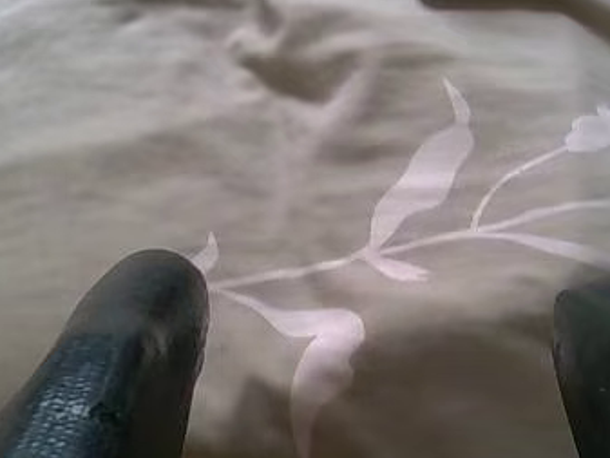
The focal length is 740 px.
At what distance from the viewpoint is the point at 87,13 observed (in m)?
0.321

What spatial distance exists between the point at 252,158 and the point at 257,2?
0.246 feet

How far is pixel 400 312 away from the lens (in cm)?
24.0

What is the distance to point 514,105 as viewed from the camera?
0.270 m

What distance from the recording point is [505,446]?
0.240 m

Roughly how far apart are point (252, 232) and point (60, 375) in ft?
0.656

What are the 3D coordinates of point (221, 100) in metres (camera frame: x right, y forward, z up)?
(-0.034, 0.292, 0.051)

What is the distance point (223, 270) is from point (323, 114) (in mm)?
72

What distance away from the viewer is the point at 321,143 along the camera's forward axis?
27.6 centimetres

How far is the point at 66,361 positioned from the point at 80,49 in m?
0.271

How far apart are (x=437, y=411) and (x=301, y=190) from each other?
0.093 m

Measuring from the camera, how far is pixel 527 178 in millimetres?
255

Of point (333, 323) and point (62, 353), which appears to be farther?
point (333, 323)

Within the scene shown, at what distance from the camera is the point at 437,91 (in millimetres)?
277

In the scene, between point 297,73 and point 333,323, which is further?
point 297,73

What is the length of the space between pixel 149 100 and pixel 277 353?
120 mm

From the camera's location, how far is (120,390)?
64mm

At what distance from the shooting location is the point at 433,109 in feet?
0.900

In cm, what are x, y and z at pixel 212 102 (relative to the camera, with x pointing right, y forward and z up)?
(-3.8, 29.2, 5.0)

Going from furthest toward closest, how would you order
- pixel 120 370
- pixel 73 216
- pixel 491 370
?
pixel 73 216
pixel 491 370
pixel 120 370

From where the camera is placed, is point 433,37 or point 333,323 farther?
point 433,37

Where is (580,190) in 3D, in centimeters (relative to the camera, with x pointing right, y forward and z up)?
(9.5, 24.9, 1.3)

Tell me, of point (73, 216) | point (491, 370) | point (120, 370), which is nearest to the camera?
point (120, 370)
